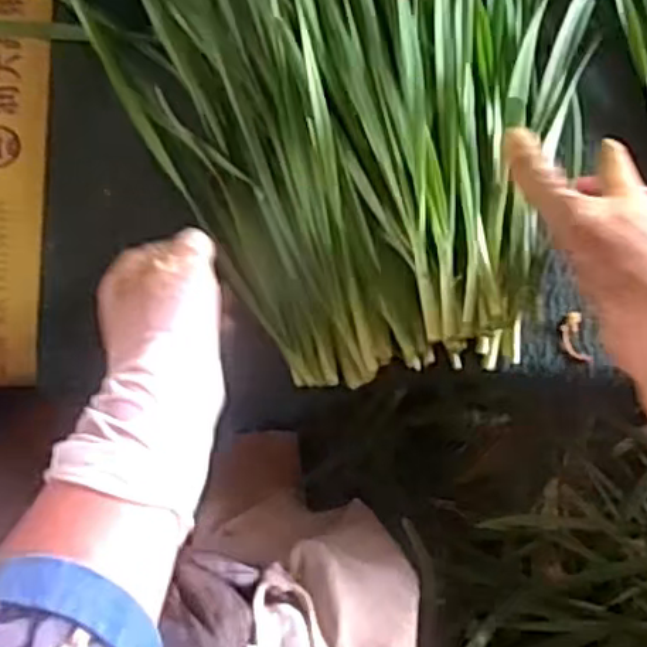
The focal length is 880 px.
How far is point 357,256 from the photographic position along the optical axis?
18.67 inches

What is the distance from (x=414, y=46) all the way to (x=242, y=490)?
43.1 centimetres

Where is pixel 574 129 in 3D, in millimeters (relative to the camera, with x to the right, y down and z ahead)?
(159, -123, 547)

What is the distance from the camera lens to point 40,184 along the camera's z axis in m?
0.541

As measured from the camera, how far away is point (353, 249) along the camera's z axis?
0.474m

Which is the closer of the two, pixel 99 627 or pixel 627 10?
pixel 99 627

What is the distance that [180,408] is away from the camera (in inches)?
15.13

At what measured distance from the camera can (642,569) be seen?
663 mm

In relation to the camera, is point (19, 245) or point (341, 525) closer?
point (19, 245)

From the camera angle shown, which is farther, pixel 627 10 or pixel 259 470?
pixel 259 470

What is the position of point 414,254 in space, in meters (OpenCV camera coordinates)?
(0.047, -0.036, 0.452)

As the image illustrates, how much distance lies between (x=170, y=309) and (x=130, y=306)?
0.066 feet

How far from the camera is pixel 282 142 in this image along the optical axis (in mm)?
489

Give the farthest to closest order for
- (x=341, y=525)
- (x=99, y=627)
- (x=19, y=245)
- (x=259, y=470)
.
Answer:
(x=259, y=470) > (x=341, y=525) > (x=19, y=245) > (x=99, y=627)

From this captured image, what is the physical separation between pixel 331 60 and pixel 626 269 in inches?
8.37

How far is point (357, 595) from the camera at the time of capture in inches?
22.77

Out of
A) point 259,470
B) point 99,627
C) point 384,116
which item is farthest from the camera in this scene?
point 259,470

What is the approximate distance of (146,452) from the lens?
0.358m

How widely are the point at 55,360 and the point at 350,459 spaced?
0.300 metres

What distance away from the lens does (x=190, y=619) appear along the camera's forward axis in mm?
421

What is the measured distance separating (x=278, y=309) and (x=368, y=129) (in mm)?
116

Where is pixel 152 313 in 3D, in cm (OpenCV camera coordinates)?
(-7.6, -0.5, 39.6)

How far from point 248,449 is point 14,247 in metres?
0.313
